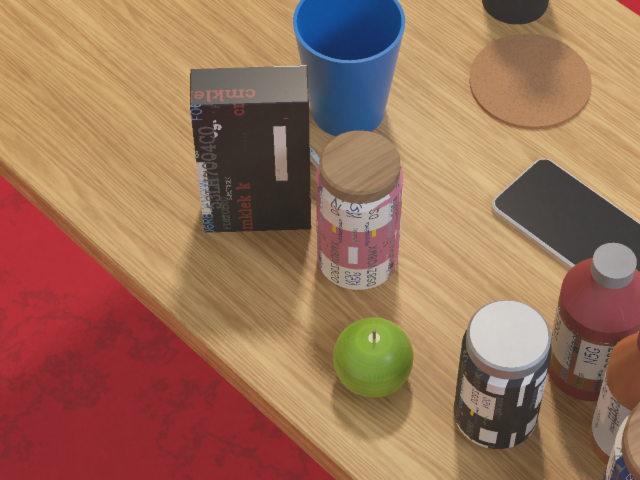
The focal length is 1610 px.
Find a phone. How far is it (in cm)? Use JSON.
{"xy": [564, 214], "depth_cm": 130.3}
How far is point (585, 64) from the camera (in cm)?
139.9
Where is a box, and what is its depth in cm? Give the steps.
Position in the image: (252, 147)
Edges: (195, 150), (309, 147)
Size in pixels = √((309 − 195)² + (150 − 147)²) = 114 px
True size ≈ 8.6 cm
Distance = focal length × true size / size in pixels = 1610 × 8.6 / 114 = 121.5 cm
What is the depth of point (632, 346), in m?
1.09
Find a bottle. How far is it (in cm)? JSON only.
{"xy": [593, 319], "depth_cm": 113.2}
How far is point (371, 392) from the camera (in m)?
1.19
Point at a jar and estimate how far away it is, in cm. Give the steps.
Position in the image: (358, 209)
Edges: (316, 210), (400, 210)
Size in pixels = 400 − 316 = 84 px
True size ≈ 6.3 cm
Distance = focal length × true size / size in pixels = 1610 × 6.3 / 84 = 120.8 cm
